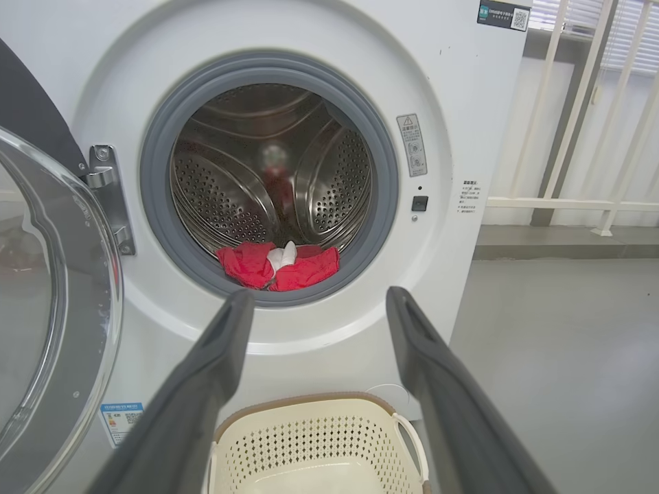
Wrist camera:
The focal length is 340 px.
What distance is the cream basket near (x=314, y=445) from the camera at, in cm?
57.2
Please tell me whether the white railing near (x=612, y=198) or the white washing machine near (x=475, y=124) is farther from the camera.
white railing
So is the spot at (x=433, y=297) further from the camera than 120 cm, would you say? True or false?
False
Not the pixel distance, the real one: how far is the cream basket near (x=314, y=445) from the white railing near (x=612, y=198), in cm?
181.3
